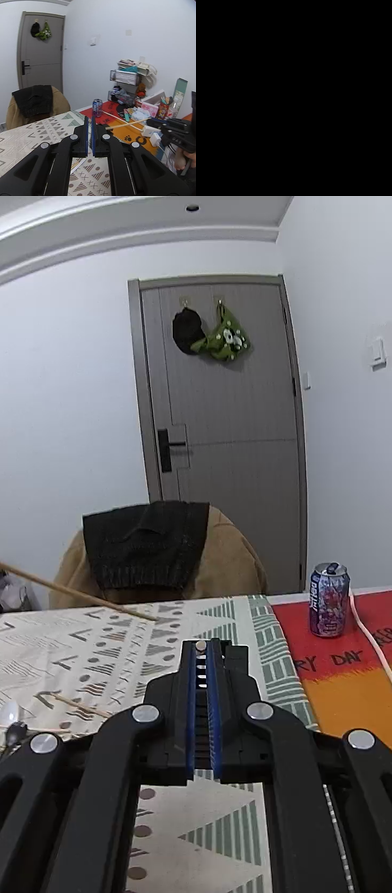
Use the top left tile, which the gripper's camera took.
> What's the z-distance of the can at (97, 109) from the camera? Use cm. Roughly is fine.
It's 59 cm away.
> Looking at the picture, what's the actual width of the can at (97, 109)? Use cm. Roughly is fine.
It measures about 6 cm.
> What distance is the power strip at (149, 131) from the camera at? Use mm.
I'd say 385 mm.
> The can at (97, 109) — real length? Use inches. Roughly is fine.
around 5 in
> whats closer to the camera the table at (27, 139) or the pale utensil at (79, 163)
That would be the pale utensil.
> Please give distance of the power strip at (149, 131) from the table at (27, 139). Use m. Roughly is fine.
About 0.62 m, straight-line.
